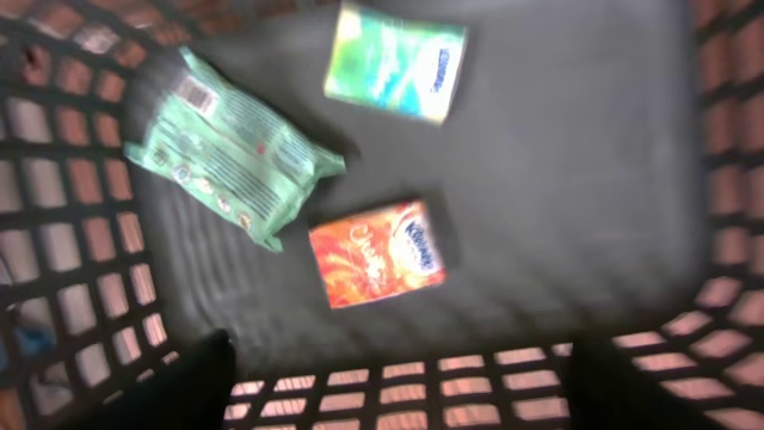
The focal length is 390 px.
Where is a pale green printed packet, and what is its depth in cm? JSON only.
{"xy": [221, 145], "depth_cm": 23.7}
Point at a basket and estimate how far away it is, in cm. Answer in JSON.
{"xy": [78, 270], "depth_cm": 21.4}
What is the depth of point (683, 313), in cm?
22.8
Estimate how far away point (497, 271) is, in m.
0.25
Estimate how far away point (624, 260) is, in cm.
23.6
